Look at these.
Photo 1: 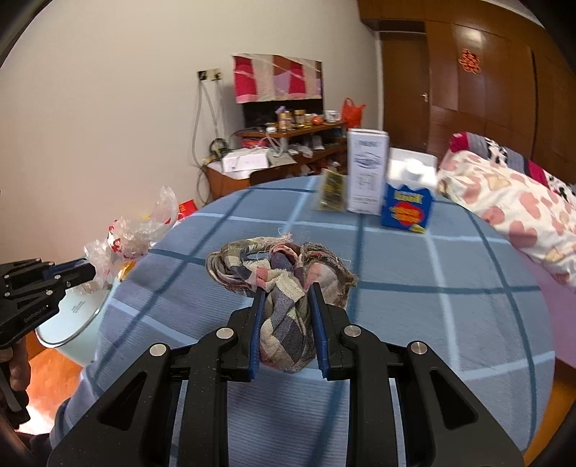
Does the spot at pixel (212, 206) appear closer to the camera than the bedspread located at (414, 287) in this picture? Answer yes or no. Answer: No
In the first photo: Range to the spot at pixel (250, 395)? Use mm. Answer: Approximately 140 mm
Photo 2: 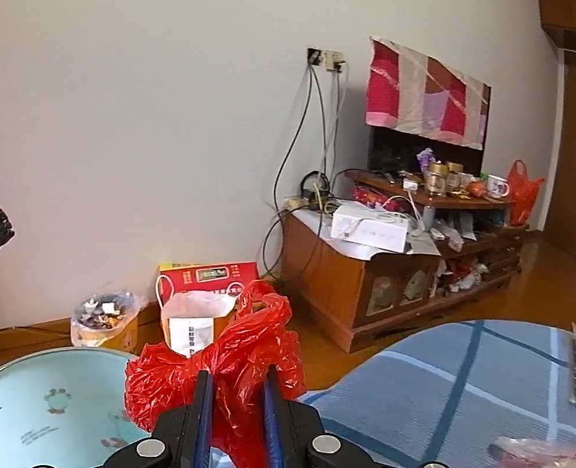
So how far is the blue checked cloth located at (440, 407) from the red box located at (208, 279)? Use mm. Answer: Approximately 1013 mm
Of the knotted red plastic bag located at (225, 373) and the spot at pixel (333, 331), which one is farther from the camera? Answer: The spot at pixel (333, 331)
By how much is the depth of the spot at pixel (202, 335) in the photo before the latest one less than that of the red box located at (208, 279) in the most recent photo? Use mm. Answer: 987 mm
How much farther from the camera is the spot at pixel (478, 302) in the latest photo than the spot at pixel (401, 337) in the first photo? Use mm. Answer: 1567 mm
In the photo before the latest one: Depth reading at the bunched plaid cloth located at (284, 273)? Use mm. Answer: Approximately 118 mm
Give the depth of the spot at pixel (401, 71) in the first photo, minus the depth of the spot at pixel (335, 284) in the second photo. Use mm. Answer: 1273 mm
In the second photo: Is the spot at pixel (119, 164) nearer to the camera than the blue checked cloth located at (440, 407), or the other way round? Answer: The blue checked cloth located at (440, 407)
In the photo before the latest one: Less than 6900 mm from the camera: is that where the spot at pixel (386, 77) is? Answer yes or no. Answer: Yes
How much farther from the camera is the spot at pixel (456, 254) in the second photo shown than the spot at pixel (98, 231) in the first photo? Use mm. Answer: 411 mm
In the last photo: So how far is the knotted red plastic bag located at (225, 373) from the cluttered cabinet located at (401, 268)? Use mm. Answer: Approximately 1216 mm
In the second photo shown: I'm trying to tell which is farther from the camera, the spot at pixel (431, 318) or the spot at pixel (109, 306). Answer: The spot at pixel (431, 318)
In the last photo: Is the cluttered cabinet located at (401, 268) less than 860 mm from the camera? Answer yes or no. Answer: No
